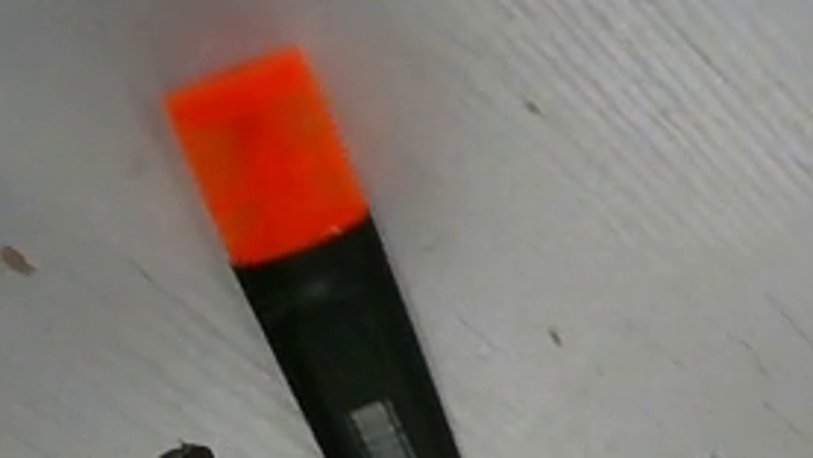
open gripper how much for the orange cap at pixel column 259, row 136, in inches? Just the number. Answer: 1.0
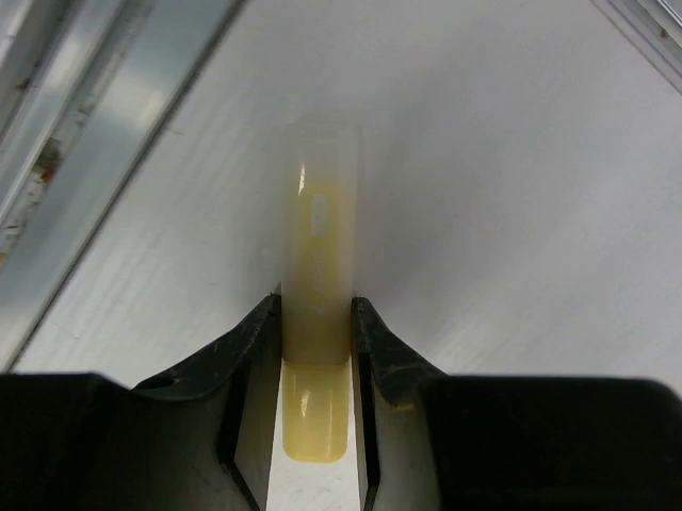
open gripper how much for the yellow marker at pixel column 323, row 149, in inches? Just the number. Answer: 0.9
